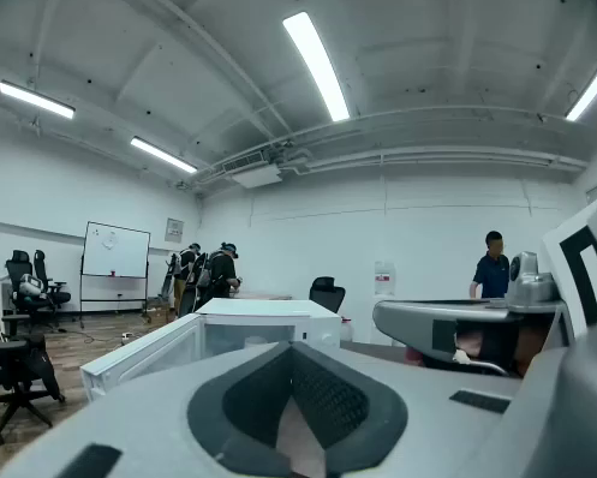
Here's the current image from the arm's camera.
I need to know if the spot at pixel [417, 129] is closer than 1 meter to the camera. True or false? false
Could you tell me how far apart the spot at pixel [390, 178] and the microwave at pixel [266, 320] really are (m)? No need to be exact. 2.9 meters
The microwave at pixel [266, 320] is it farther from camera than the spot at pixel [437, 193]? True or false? false
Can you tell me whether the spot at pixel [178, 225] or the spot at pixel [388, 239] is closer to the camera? the spot at pixel [388, 239]
